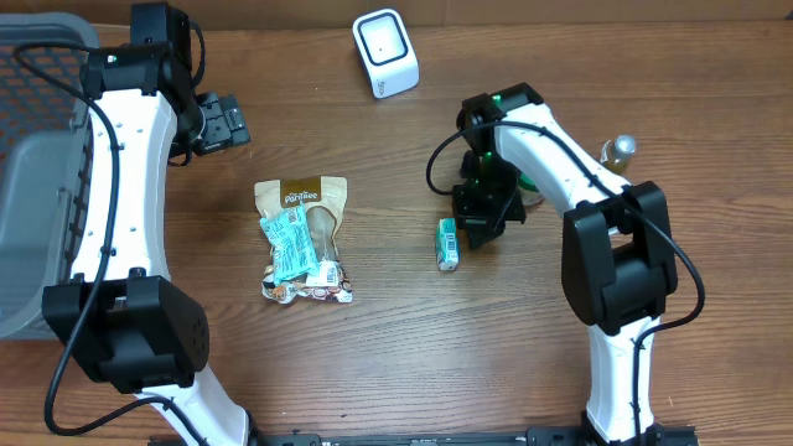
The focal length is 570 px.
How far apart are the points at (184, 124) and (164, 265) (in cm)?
20.5
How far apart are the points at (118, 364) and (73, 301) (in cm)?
7.8
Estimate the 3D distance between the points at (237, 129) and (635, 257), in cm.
49.4
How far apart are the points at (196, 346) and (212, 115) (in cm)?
32.1
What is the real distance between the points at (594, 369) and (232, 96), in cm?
56.0
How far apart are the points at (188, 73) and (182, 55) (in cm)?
4.7
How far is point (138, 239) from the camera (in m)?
0.453
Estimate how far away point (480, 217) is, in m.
0.790
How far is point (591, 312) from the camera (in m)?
0.545
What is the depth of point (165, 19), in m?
0.586
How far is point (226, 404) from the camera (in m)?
0.643
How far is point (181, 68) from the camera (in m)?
0.555
